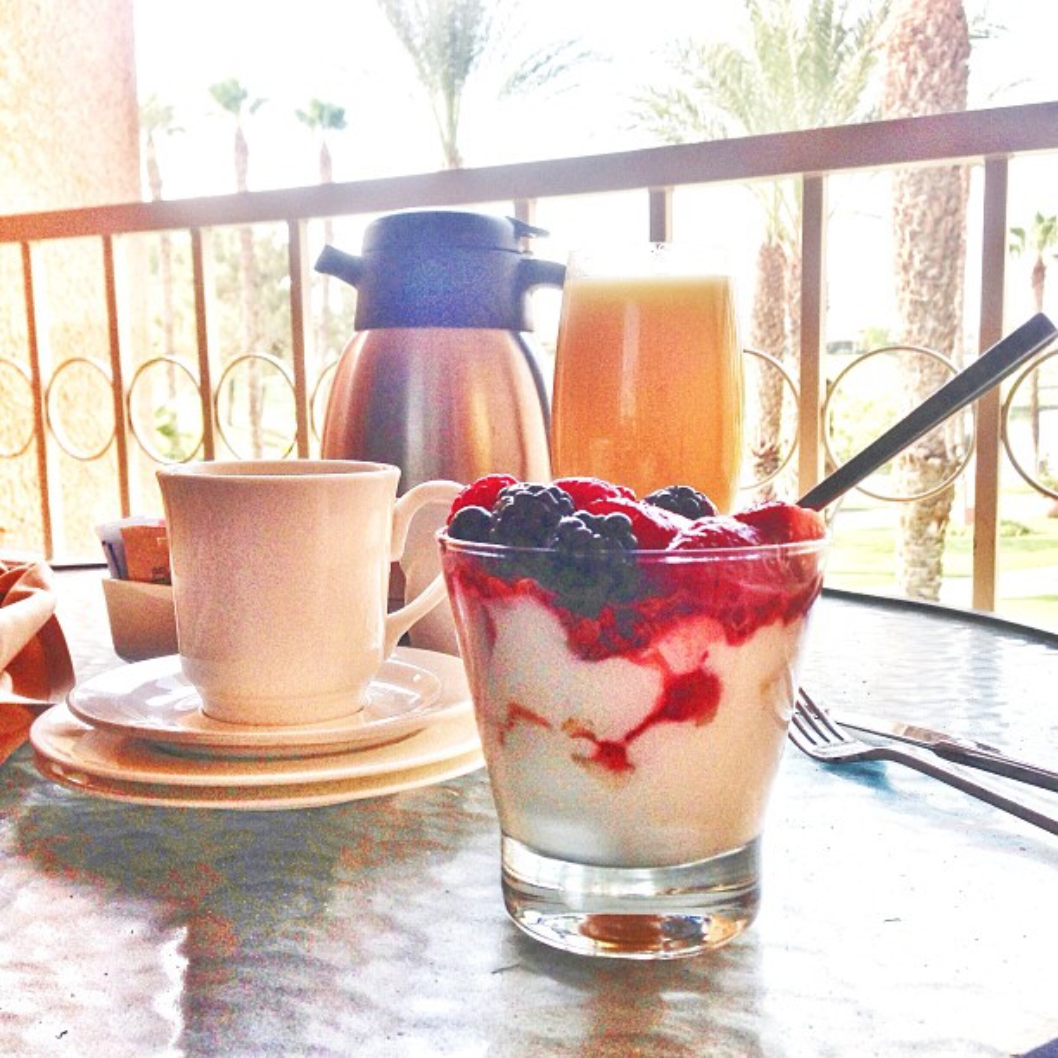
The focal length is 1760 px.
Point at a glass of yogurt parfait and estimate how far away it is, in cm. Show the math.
Location: (630, 701)
Edge pixels: (619, 486), (643, 956)
Apparent size = √((643 - 619)² + (956 - 486)²) = 471 px
Actual size ≈ 12.6 cm
Distance from the camera = focal length × actual size / apparent size = 1760 × 12.6 / 471 = 47.1 cm
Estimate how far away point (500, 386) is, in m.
0.83
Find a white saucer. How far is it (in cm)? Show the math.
Location: (234, 771)
Edge pixels: (33, 747), (479, 747)
Apparent size = 479 - 33 = 446 px
Actual size ≈ 14.4 cm
Distance from the camera = focal length × actual size / apparent size = 1760 × 14.4 / 446 = 56.8 cm
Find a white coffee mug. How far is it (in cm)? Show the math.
Location: (289, 581)
Edge pixels: (254, 723), (320, 460)
Apparent size = √((320 - 254)² + (723 - 460)²) = 271 px
Actual size ≈ 9.1 cm
Distance from the camera = focal length × actual size / apparent size = 1760 × 9.1 / 271 = 59.1 cm
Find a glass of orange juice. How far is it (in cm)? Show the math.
Location: (649, 370)
Edge pixels: (635, 246), (659, 488)
Apparent size = √((659 - 635)² + (488 - 246)²) = 243 px
Actual size ≈ 11.2 cm
Distance from the camera = focal length × actual size / apparent size = 1760 × 11.2 / 243 = 81.1 cm
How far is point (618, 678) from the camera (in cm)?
46.7
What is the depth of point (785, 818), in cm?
54.7
